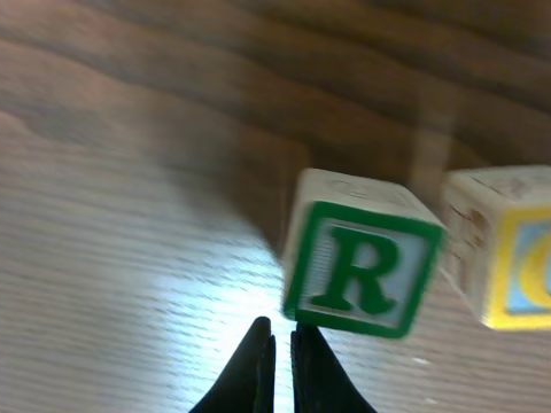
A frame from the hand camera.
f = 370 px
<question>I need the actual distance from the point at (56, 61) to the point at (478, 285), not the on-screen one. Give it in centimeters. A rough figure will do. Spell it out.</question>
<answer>Twelve centimetres.</answer>
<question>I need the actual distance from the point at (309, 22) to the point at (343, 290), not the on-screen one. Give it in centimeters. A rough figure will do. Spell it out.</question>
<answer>Seven centimetres.</answer>
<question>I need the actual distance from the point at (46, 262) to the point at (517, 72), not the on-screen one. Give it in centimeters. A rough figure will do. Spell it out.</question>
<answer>Fifteen centimetres.</answer>
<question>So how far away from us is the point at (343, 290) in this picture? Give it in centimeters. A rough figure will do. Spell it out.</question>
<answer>Eight centimetres.</answer>
